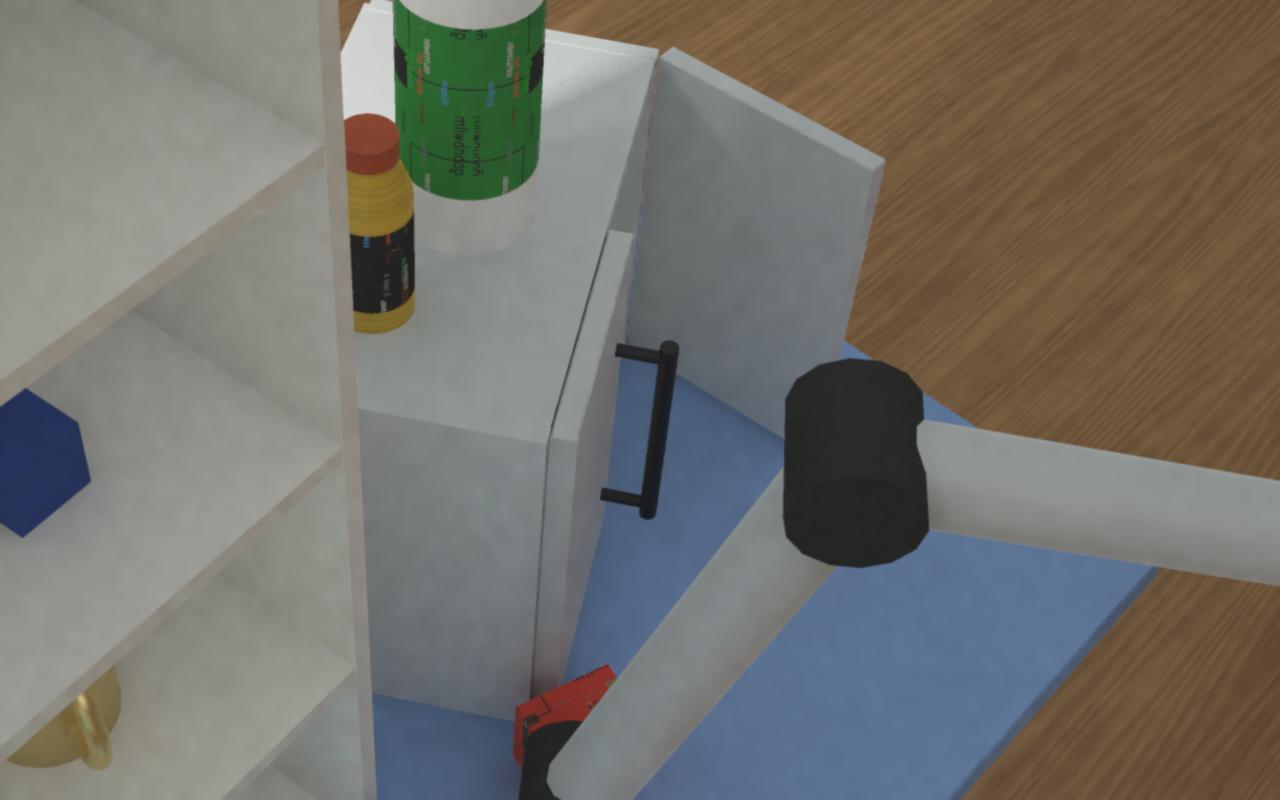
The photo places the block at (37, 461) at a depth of 0.732 m.
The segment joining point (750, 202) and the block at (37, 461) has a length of 0.542 m.
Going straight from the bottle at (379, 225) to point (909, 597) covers 0.468 m.
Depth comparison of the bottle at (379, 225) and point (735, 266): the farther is point (735, 266).
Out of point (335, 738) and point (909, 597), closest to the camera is point (335, 738).
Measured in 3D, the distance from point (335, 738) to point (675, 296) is 0.410 m.
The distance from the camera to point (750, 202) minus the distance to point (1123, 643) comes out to -1.123 m.
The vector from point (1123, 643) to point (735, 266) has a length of 1.261 m.
